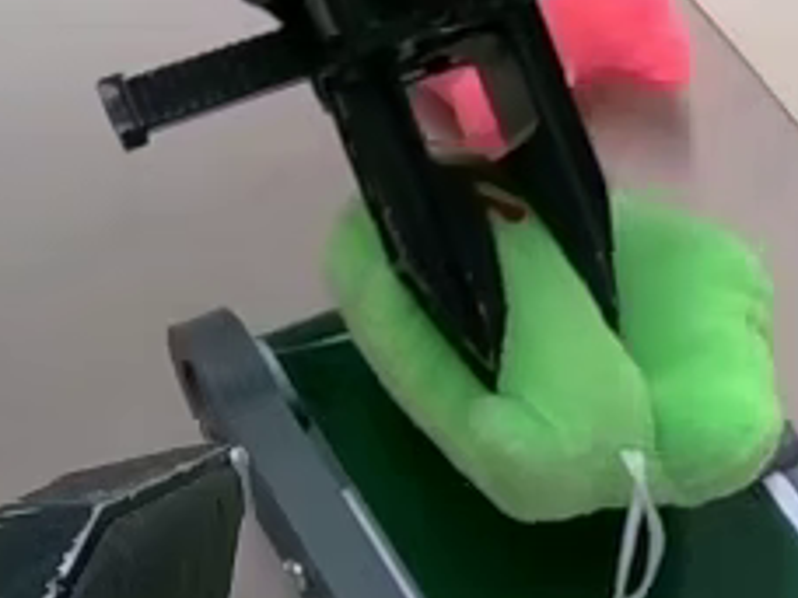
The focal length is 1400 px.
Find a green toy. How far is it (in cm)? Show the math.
Position in the image: (673, 393)
Endpoints: (371, 364), (770, 353)
Apparent size = sqrt((770 - 371)^2 + (364 - 353)^2) = 399 px
True size: about 7.9 cm
Distance from the camera = focal length * true size / apparent size = 1400 * 7.9 / 399 = 27.7 cm
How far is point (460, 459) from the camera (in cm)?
26.7
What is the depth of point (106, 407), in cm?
35.8
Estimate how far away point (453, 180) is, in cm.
26.0
